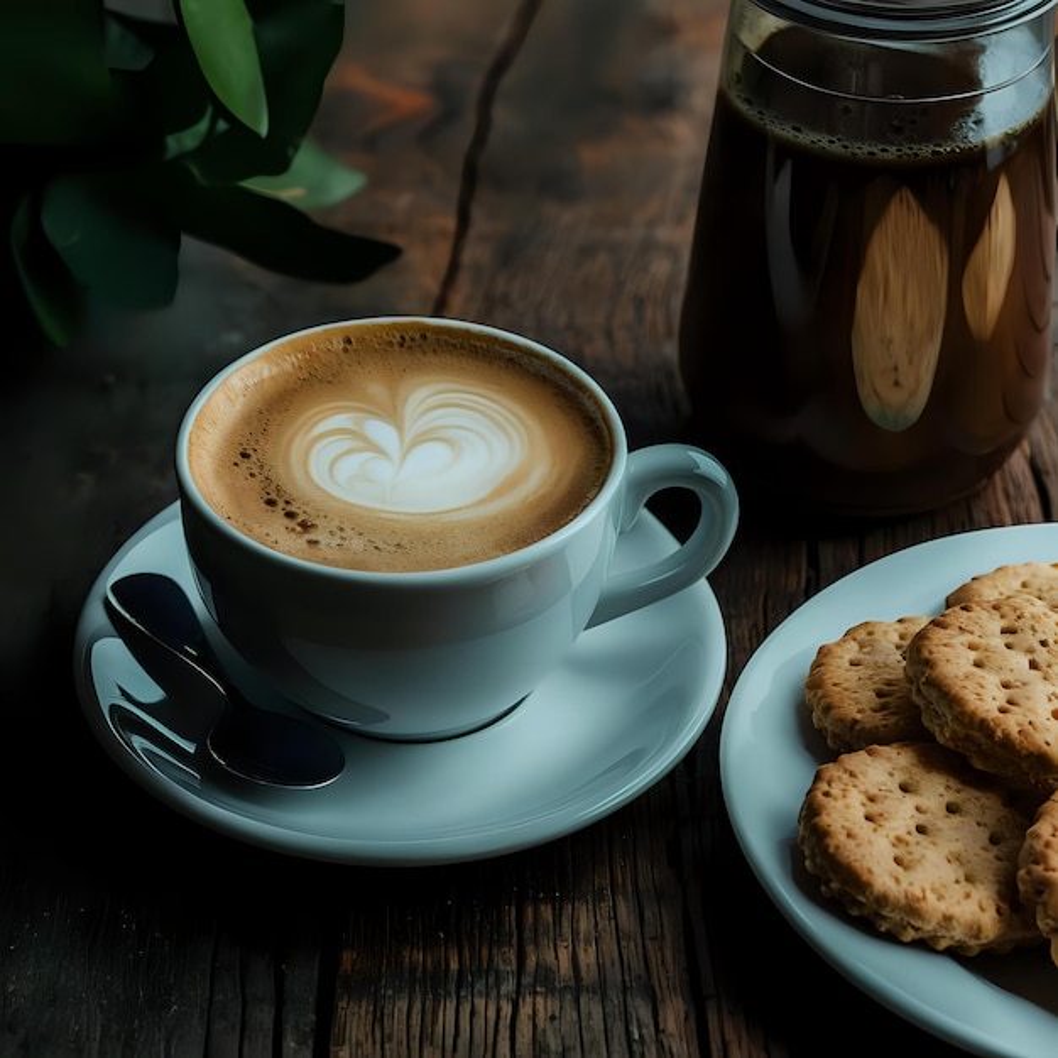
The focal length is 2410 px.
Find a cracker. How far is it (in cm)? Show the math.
Location: (918, 847)
Endpoints: (815, 774), (1041, 938)
Size in the image = sqrt((1041 - 815)**2 + (938 - 774)**2) = 279 px
Real size ~ 5.8 cm
Depth = focal length * real size / size in the image = 2410 * 5.8 / 279 = 50.1 cm
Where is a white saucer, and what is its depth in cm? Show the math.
Location: (455, 778)
Endpoints: (105, 747), (708, 717)
Size in the image = sqrt((708 - 105)**2 + (747 - 717)**2) = 604 px
Real size ~ 13.6 cm
Depth = focal length * real size / size in the image = 2410 * 13.6 / 604 = 54.3 cm
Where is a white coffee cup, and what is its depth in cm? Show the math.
Location: (364, 494)
Endpoints: (181, 509), (734, 529)
Size in the image = sqrt((734 - 181)**2 + (529 - 509)**2) = 553 px
Real size ~ 12.4 cm
Depth = focal length * real size / size in the image = 2410 * 12.4 / 553 = 54.0 cm
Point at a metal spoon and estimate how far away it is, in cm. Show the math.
Location: (210, 697)
Endpoints: (109, 585), (310, 786)
Size in the image = sqrt((310 - 109)**2 + (786 - 585)**2) = 284 px
Real size ~ 6.5 cm
Depth = focal length * real size / size in the image = 2410 * 6.5 / 284 = 55.2 cm
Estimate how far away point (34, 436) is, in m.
0.672
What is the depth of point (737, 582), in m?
0.623
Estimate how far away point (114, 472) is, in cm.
65.9
